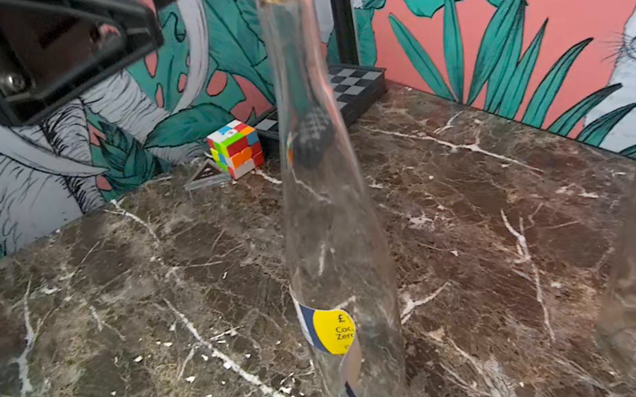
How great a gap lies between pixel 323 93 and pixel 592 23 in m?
0.488

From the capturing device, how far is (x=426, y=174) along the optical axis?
1.970 ft

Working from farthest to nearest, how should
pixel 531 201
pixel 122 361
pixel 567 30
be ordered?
pixel 567 30 > pixel 531 201 > pixel 122 361

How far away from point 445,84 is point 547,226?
1.176ft

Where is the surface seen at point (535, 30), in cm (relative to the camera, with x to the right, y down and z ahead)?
(29.6, -21.4, 60.8)

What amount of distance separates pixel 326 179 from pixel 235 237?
0.363 m

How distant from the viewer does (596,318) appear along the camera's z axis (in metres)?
0.396

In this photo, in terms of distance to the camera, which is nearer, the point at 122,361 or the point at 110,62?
the point at 110,62

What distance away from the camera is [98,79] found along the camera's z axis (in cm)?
21.0

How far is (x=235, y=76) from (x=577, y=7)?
540 mm

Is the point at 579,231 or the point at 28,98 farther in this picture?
the point at 579,231

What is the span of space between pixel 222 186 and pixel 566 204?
457mm

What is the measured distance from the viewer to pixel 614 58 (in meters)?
0.543

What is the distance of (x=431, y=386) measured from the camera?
0.380m

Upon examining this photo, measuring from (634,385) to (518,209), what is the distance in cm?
20.9

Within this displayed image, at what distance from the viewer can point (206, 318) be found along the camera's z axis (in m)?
0.485

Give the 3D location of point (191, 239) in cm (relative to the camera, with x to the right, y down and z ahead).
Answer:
(-16.5, 5.0, 59.4)

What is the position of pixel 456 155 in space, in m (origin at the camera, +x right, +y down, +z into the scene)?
(0.190, -0.055, 0.615)

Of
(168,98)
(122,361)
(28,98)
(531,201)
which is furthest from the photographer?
(168,98)

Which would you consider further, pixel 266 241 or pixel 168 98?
pixel 168 98

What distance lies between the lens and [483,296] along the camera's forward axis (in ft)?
1.431

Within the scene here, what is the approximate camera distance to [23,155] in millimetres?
660

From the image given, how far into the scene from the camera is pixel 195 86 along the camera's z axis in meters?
0.776
